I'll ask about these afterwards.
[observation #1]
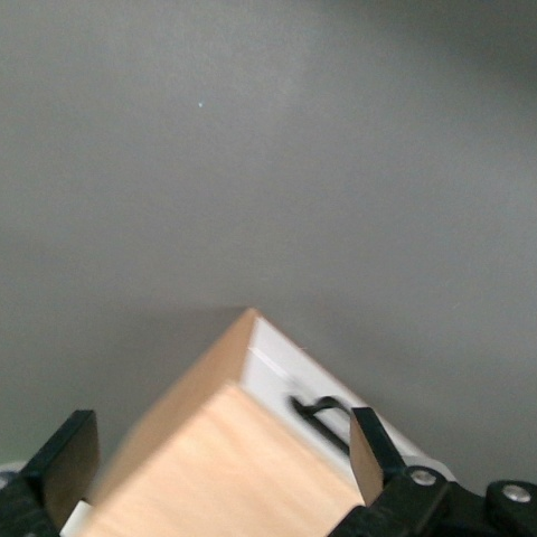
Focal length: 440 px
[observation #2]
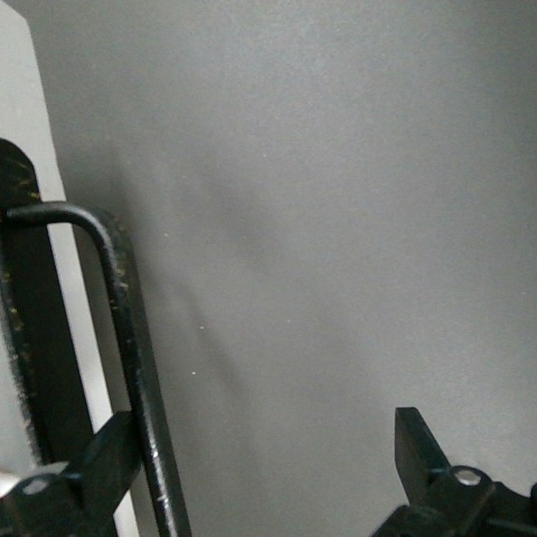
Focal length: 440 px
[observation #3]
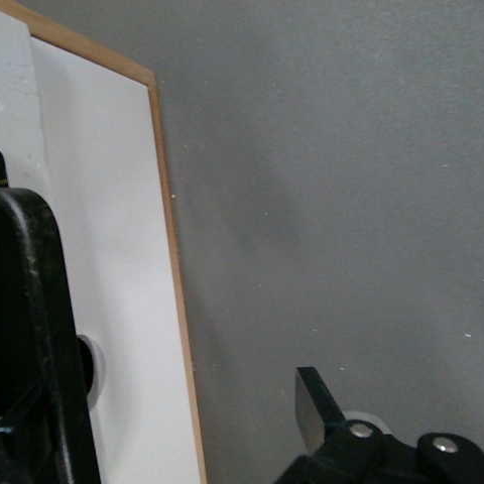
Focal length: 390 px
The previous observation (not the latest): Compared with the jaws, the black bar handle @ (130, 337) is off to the left.
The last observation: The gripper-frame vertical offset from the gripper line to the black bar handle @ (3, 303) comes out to 4.4 centimetres up.
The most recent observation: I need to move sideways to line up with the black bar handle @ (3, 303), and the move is 6.3 centimetres left.
